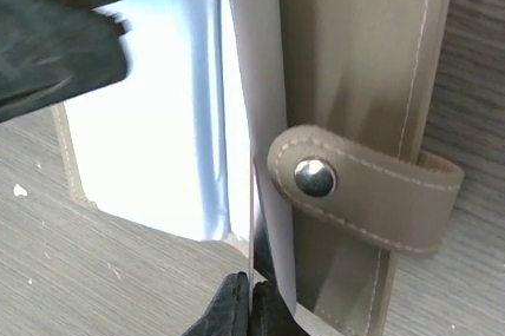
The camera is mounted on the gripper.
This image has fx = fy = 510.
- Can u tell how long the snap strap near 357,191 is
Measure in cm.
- 4.4 cm or so.
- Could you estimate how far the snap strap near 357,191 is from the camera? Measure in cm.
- Depth: 11.8 cm.
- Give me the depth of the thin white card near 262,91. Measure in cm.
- It's roughly 13.4 cm from the lens.
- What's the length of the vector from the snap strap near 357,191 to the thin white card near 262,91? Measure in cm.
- About 3.9 cm apart.
